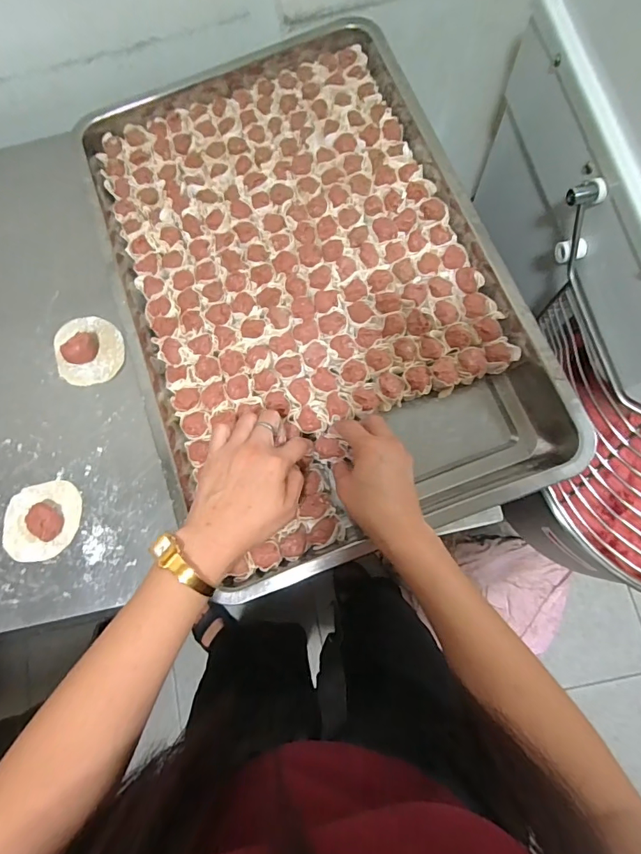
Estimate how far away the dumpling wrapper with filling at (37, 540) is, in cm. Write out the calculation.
Edge pixels: (43, 482), (43, 562)
True size ≈ 8.4 cm
Size in the image = 562 − 482 = 80 px
Focal length ≈ 450 px
Distance = focal length × true size ÷ size in the image = 450 × 8.4 ÷ 80 = 47.2 cm
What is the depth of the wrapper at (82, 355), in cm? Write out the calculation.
Edge pixels: (54, 351), (125, 351)
True size ≈ 8.2 cm
Size in the image = 125 − 54 = 71 px
Distance = focal length × true size ÷ size in the image = 450 × 8.2 ÷ 71 = 52.0 cm
